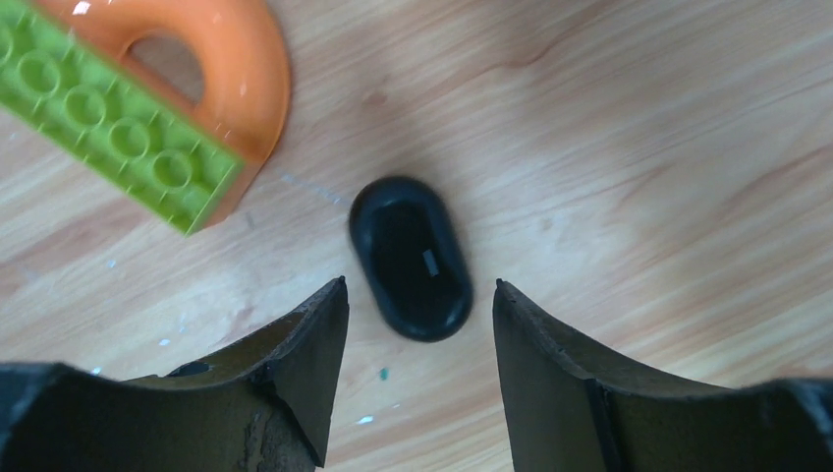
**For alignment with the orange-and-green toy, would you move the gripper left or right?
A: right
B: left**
B

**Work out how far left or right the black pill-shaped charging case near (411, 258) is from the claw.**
0.3 centimeters to the left

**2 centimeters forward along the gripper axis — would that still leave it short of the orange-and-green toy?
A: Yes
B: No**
A

